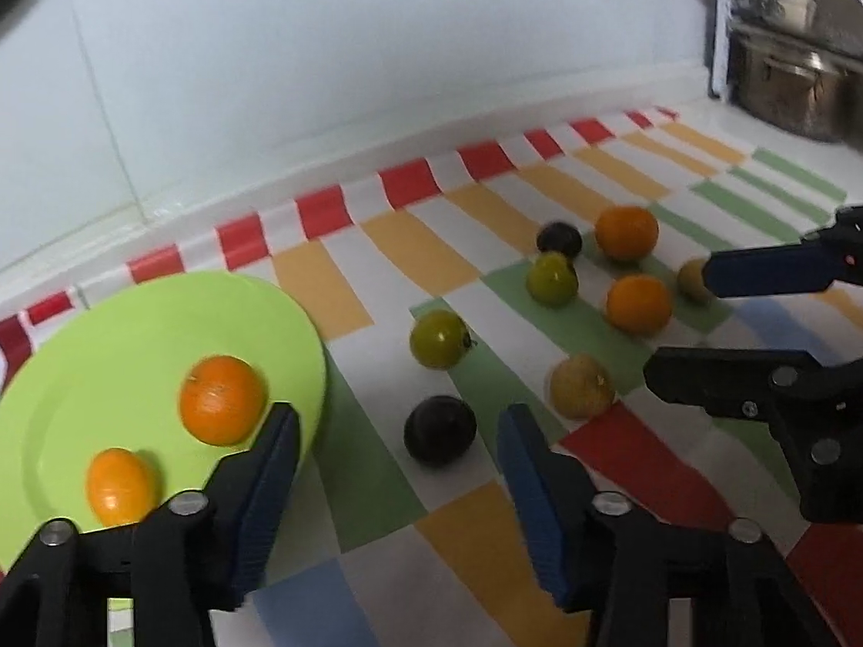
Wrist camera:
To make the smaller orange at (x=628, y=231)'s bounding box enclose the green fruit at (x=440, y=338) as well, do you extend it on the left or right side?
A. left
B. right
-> A
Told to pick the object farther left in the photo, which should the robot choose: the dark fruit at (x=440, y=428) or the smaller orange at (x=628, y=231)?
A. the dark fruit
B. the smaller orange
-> A
